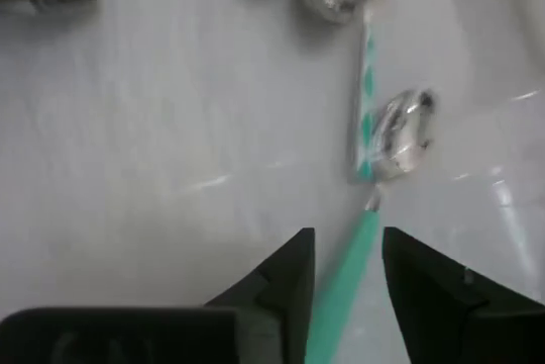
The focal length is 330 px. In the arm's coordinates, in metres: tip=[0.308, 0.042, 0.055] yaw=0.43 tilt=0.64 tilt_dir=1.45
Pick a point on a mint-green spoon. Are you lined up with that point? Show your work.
Mint-green spoon: at (340, 278)
Spot straight below the gripper: (291, 240)
Error right in the image ≈ 0.021 m
Error up in the image ≈ -0.019 m
Image right, in the arm's axes = (cos(yaw), sin(yaw)) = (cos(0.43), sin(0.43)) = (0.909, 0.417)
Image up, in the arm's axes = (-sin(yaw), cos(yaw)) = (-0.417, 0.909)
Move = error right · image right + error up · image up = 0.021 · (0.909, 0.417) + (-0.019) · (-0.417, 0.909) = (0.027, -0.009) m
New position = tip + move = (0.308, 0.042) + (0.027, -0.009) = (0.335, 0.033) m
Distance to move = √(0.027² + (-0.009)²) = 0.028 m
Lined up (within 0.02 m)? 0.028 ≥ 0.02, so no
